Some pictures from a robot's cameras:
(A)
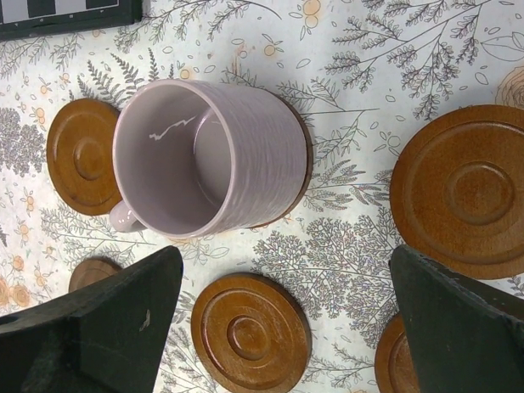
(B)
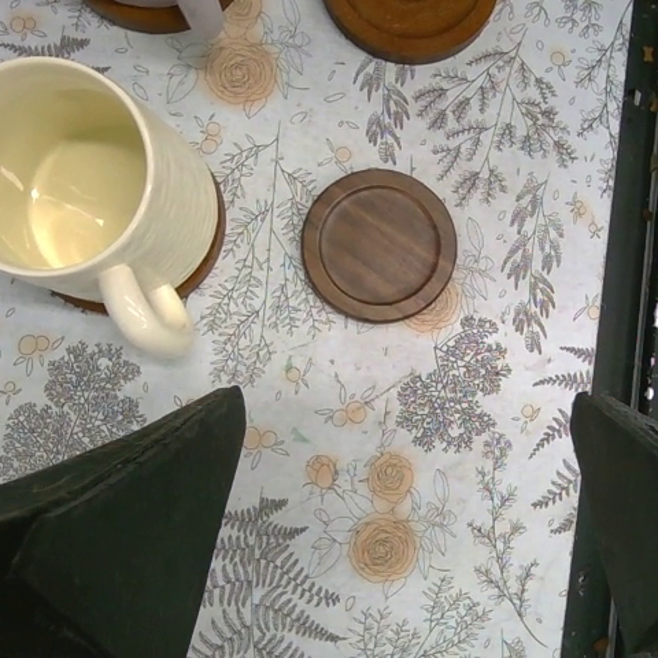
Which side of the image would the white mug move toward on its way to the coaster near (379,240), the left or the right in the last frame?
right

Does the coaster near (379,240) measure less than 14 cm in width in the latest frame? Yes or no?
yes

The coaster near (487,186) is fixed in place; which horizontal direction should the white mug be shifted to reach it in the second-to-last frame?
right

